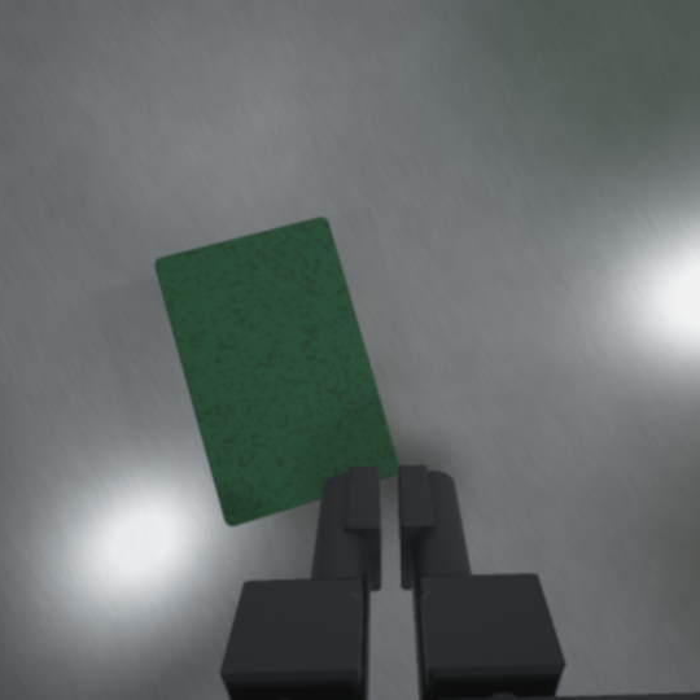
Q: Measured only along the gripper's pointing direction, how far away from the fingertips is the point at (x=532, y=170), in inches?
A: 6 inches
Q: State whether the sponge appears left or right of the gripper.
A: left
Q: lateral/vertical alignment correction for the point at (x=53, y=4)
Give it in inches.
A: left: 6 inches / up: 5 inches
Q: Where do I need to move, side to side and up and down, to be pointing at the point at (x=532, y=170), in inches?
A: right: 3 inches / up: 2 inches
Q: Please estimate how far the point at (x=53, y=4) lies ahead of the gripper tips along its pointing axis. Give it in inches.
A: 7 inches
